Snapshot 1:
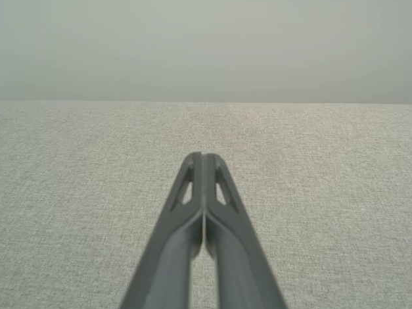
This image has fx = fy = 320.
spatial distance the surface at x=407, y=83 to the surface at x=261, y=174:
17.7 inches.
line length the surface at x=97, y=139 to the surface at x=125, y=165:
2.7 inches.
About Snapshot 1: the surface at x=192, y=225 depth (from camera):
3.1 inches.
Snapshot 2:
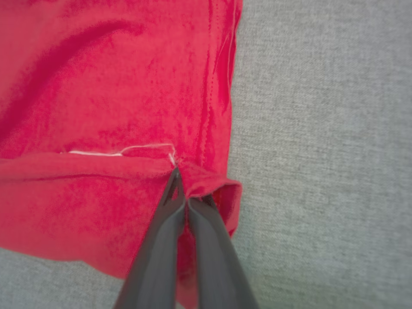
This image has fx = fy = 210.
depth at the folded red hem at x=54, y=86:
4.9 inches.
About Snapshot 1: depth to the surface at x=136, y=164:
12.9 inches.
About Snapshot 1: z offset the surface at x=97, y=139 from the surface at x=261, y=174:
2.1 inches.
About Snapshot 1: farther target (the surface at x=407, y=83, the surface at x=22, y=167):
The surface at x=407, y=83.
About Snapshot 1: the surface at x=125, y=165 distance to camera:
12.7 inches.
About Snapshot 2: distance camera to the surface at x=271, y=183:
4.2 inches.
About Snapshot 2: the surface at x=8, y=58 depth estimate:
5.2 inches.
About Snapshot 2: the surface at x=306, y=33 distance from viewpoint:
4.8 inches.
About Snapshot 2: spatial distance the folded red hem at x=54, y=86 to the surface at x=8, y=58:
2.1 inches.
